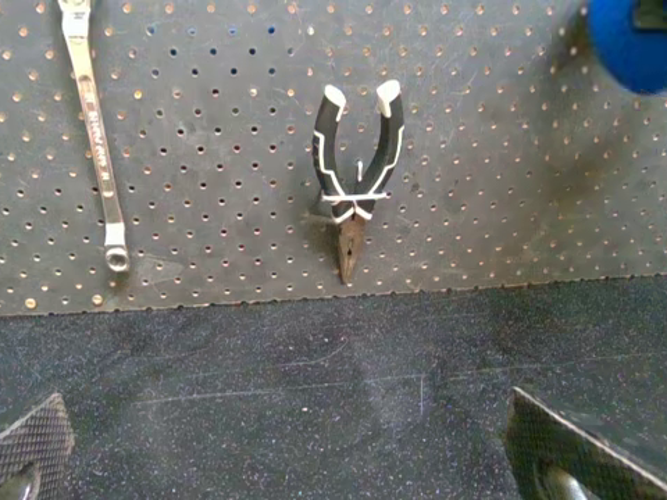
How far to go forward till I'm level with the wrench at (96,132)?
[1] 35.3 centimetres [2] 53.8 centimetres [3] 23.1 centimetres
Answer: 3
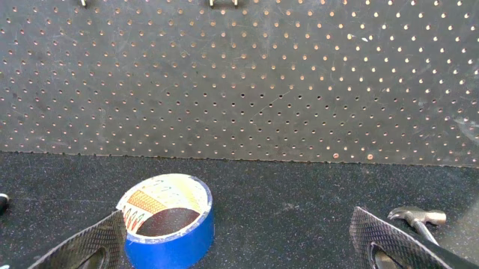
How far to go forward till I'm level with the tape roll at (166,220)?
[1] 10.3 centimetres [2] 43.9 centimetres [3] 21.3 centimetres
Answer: 1
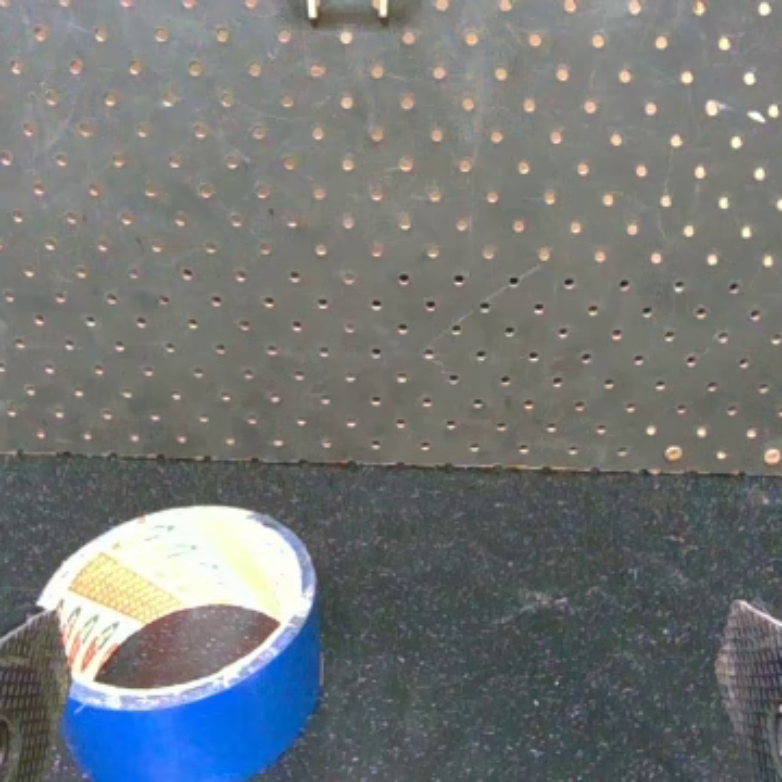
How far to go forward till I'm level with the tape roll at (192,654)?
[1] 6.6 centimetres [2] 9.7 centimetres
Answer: 2
